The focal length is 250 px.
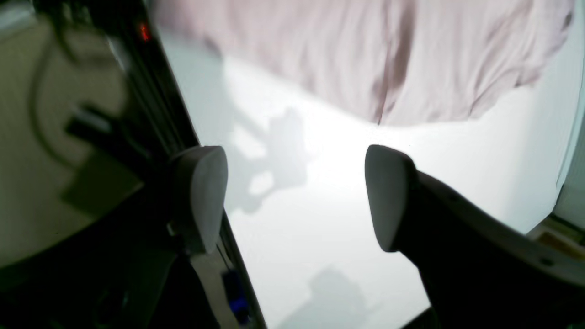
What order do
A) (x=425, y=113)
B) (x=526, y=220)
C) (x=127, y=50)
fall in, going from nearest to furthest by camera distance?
(x=127, y=50) < (x=425, y=113) < (x=526, y=220)

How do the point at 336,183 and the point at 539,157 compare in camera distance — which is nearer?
the point at 336,183

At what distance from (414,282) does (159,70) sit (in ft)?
1.519

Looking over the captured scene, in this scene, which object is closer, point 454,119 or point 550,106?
point 454,119

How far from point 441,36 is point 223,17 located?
8.24 inches

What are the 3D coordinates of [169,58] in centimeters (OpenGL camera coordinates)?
(-7.4, 6.3, -14.9)

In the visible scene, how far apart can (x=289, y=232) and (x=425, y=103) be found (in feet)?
0.643

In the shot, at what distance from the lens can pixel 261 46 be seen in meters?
0.168

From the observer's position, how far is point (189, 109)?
0.164m

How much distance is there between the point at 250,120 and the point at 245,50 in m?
0.047

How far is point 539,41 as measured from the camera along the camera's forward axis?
33.5 cm

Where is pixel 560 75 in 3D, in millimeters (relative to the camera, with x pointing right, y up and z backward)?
(434, 146, -399)

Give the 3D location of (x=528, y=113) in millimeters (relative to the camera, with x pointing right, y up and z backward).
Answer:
(374, 82, -394)

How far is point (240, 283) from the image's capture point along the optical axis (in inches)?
9.04

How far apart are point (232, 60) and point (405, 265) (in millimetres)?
369

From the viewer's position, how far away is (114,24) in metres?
0.132

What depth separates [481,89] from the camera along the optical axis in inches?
12.08

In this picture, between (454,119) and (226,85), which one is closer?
(226,85)

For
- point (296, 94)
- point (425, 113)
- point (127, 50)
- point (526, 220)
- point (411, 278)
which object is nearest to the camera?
point (127, 50)

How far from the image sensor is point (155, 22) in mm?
139

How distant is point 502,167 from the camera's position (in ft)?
1.399

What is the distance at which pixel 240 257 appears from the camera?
8.67 inches

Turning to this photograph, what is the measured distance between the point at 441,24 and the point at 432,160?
153 millimetres
